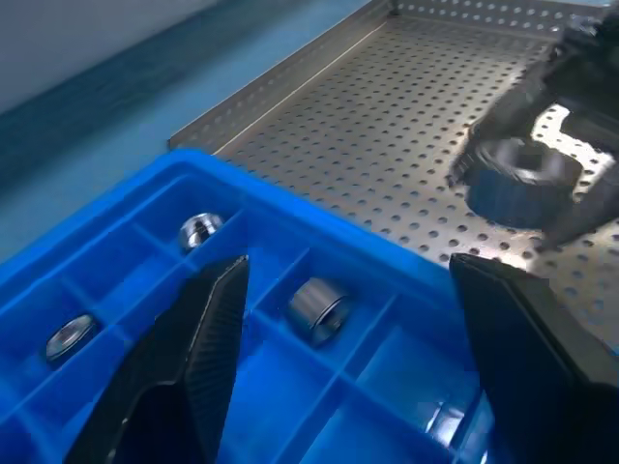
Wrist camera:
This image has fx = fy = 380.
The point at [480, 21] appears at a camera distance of 47.2 cm.
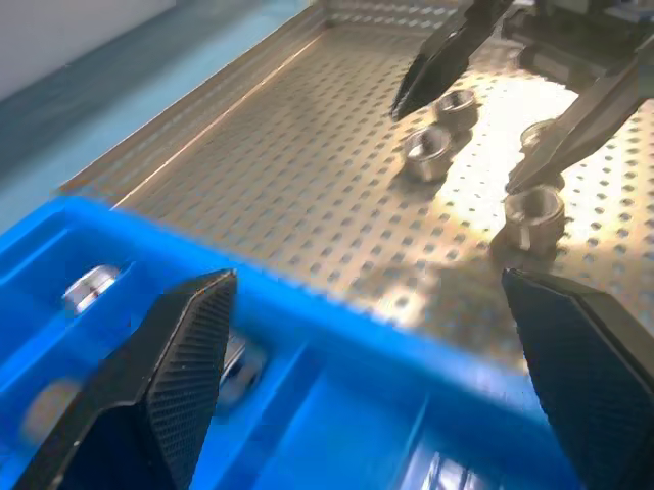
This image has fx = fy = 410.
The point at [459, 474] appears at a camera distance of 16.2 cm.
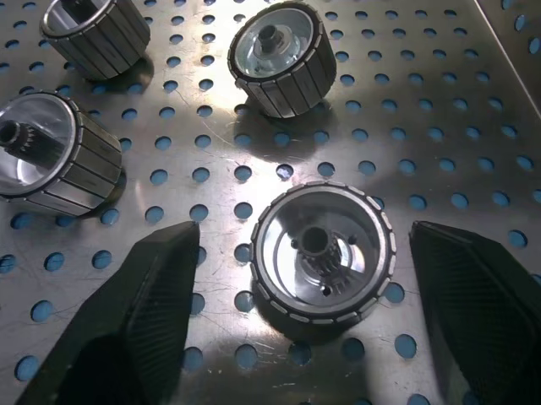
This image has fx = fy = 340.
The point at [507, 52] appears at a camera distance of 14.3 cm.
